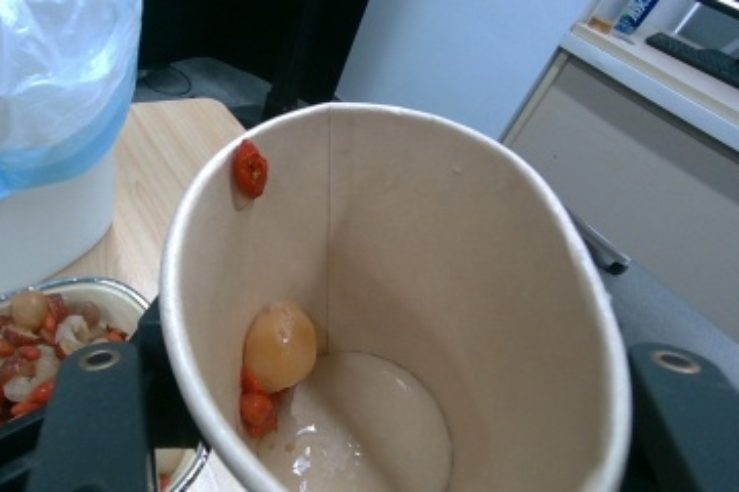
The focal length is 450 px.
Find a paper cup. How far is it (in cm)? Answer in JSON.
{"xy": [403, 230], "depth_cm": 12.8}
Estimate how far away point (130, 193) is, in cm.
49.6
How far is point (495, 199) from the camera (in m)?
0.09
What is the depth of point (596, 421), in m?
0.06
